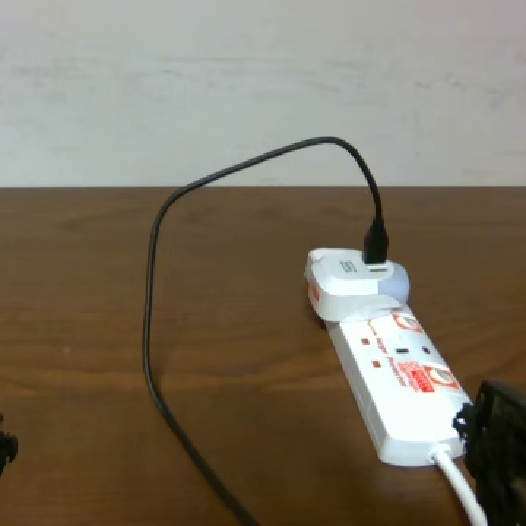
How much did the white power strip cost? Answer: Can't tell from the photo.
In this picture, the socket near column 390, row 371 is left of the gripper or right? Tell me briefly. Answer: With the gripper as reference, the socket near column 390, row 371 sits to the right.
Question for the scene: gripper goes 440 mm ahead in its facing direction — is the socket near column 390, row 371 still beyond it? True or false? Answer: False
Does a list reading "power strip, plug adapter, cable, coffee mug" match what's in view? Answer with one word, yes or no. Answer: No
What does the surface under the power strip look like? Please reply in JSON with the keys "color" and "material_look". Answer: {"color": "brown", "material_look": "wood"}
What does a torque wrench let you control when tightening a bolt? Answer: How much torque is applied.
